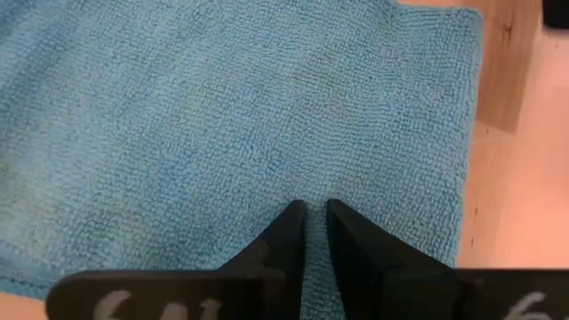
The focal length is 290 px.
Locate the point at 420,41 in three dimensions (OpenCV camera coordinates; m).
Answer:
(0.058, -0.053, 0.124)

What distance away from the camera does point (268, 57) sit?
119mm

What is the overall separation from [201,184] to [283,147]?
0.03 m

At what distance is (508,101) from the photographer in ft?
0.41

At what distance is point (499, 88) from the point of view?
0.418 ft

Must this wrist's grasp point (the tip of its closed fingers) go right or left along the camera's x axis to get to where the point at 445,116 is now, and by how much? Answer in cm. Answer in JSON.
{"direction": "right", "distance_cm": 5.3}

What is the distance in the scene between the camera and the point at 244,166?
0.346ft

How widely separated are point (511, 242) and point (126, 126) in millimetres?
153

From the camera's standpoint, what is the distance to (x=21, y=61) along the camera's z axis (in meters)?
0.11

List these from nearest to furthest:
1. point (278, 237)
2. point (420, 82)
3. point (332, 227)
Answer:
point (278, 237)
point (332, 227)
point (420, 82)

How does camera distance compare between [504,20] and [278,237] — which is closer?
[278,237]

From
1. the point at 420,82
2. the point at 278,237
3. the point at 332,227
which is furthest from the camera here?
the point at 420,82

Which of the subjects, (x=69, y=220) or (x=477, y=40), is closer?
(x=69, y=220)

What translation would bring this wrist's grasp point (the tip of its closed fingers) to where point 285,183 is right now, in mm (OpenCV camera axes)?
(-11, -12, -5)

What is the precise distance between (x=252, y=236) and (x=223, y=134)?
39 millimetres

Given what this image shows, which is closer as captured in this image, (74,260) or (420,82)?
(74,260)

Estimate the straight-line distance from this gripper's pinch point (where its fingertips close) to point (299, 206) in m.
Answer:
0.01

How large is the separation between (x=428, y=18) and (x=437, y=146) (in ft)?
0.20

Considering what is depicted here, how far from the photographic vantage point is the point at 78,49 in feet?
0.38

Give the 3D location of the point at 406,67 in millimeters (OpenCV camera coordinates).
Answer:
(51, -41, 121)

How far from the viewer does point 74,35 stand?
0.388ft

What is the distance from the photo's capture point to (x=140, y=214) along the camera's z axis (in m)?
0.10

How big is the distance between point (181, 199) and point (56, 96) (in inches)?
2.62

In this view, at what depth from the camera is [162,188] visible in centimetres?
10.2

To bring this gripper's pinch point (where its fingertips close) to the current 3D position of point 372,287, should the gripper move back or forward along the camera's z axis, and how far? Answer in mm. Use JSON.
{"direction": "back", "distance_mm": 46}

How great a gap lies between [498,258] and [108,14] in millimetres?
184

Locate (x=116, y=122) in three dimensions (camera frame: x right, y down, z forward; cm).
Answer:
(-6.5, -1.6, 10.9)
